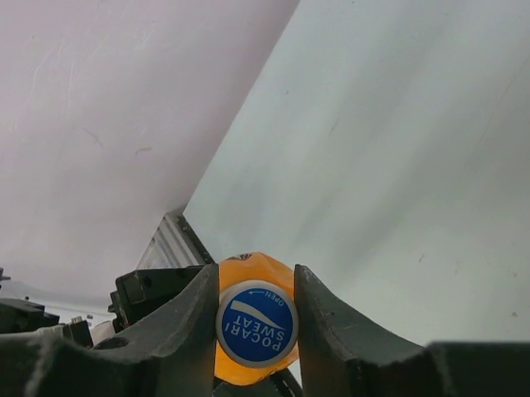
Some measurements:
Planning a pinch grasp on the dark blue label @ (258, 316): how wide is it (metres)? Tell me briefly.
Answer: Close to 0.023 metres.
